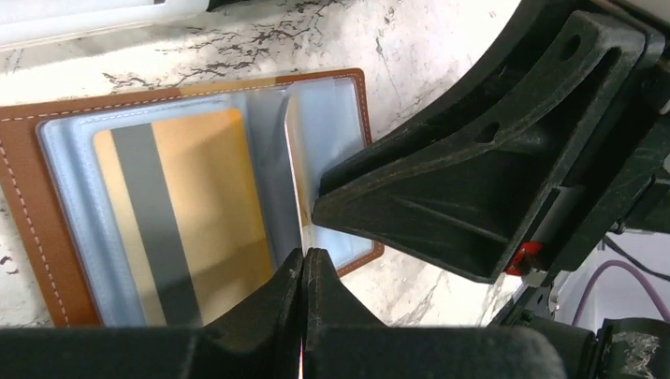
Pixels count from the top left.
> Which of pixel <72, 8> and pixel <565, 19> is at the front, depth-wise?
That's pixel <72, 8>.
> Estimate the true distance between pixel <526, 181> and pixel <164, 147>. Roughly is fine.
roughly 126 mm
> So how far away from us is pixel <202, 17> in this picture? Roughly is fine.
154 mm from the camera.
> I want to know how far pixel <164, 147> is from the camera. Roughly is fine.
Pixel <164, 147> sits about 138 mm away.
> distance from pixel <344, 294> to pixel <389, 112>? Roughly is fine.
Around 161 mm, point to point.
> how far is it pixel <72, 8> to pixel <565, 19>
Roughly is fine.
Roughly 152 mm in a straight line.
> how much farther is pixel <389, 112> compared to pixel <344, 294>
Roughly is fine.
It's 142 mm farther away.
